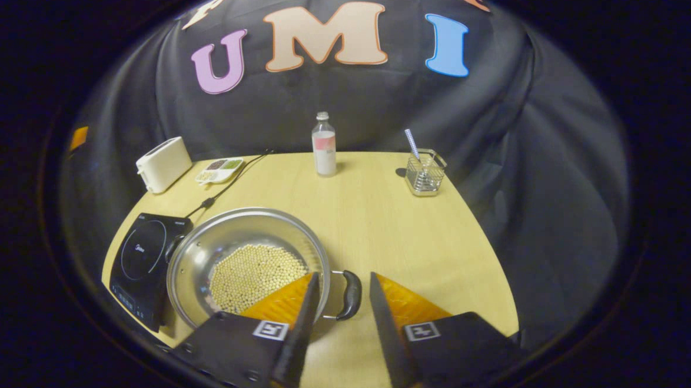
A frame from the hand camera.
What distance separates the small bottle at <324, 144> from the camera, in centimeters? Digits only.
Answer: 46.1
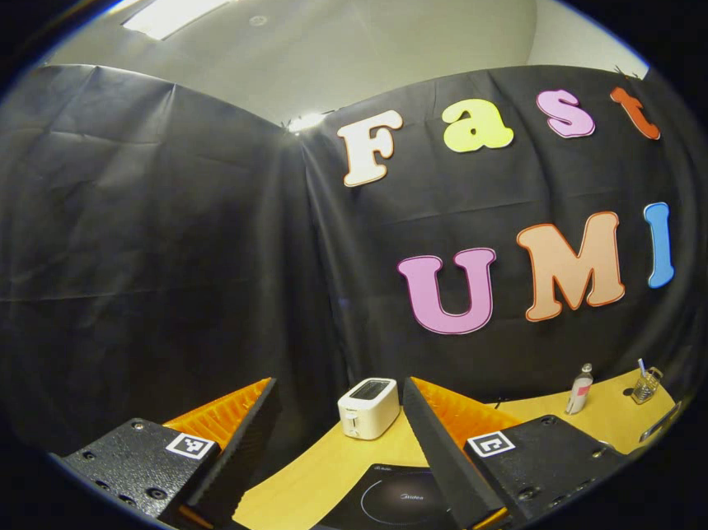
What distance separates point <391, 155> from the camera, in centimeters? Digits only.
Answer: 81.4
